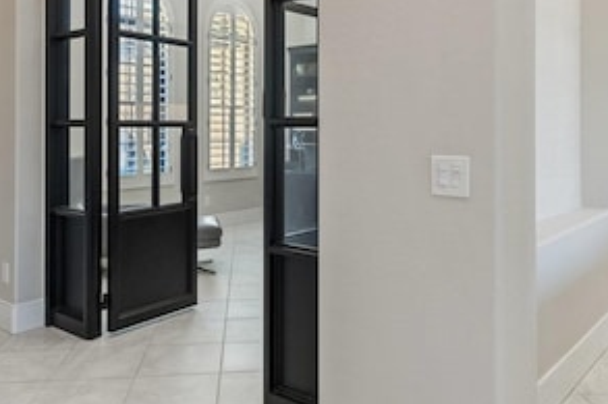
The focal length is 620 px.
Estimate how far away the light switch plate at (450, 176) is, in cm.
187.3
